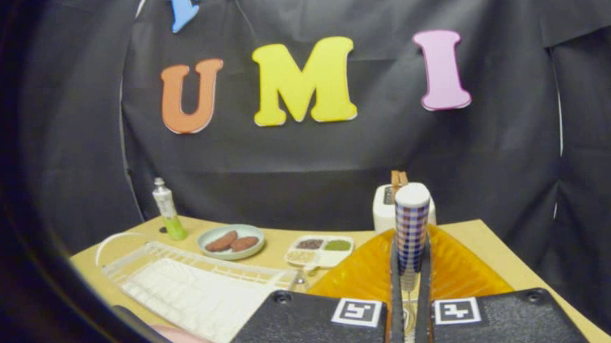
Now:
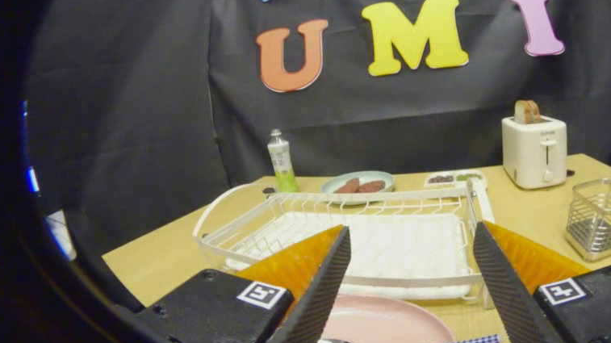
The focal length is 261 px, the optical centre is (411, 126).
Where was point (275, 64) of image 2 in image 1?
[174, 103]
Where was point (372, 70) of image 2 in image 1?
[257, 120]
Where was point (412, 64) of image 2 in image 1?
[297, 116]
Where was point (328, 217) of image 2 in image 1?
[189, 269]
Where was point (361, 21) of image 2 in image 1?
[251, 64]
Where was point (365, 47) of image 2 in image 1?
[252, 93]
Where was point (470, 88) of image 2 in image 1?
[356, 145]
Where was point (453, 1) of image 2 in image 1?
[347, 44]
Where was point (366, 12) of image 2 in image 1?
[256, 54]
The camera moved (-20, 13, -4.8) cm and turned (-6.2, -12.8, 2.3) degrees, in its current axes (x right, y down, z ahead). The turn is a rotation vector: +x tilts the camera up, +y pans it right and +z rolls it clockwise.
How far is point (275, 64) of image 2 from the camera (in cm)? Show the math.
In image 1: (174, 103)
Lens distortion: too large to triangulate
Estimated depth ≈ 88.7 cm
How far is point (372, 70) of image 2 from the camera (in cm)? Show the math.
In image 1: (257, 120)
Lens distortion: too large to triangulate
Estimated depth ≈ 88.9 cm
